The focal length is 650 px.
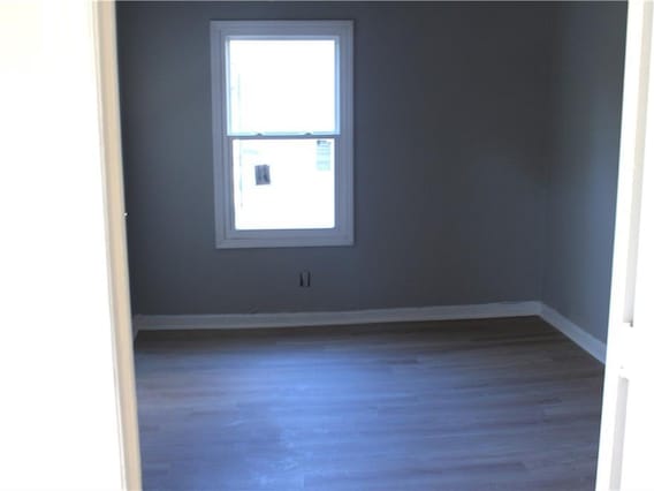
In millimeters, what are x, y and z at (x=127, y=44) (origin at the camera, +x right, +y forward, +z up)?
(-1328, 4330, 1336)

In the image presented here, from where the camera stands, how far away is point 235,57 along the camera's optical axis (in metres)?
4.43

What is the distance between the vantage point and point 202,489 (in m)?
2.60

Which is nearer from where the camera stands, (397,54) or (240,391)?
(240,391)

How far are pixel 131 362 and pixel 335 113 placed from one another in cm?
372

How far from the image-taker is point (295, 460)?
2.82 meters

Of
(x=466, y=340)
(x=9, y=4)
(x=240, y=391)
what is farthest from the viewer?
(x=466, y=340)

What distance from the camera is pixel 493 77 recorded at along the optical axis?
15.2 ft

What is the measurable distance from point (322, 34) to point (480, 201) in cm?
165

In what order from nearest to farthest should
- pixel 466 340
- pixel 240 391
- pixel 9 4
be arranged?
pixel 9 4
pixel 240 391
pixel 466 340

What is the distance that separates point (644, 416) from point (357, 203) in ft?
12.1

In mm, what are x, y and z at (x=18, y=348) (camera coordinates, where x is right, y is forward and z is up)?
(-451, 954, -151)

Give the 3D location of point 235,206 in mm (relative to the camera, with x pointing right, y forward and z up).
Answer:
(-648, 4606, 273)

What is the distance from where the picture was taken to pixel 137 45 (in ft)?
14.2

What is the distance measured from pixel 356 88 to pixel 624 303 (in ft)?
12.0

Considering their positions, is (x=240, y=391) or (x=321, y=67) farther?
(x=321, y=67)

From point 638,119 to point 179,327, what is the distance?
4.07m

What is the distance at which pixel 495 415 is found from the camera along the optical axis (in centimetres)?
323

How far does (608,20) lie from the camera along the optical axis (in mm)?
3846

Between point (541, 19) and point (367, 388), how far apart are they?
290 centimetres

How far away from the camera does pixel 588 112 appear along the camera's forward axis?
163 inches

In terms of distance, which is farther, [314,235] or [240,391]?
[314,235]

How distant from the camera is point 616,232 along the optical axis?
1.08m
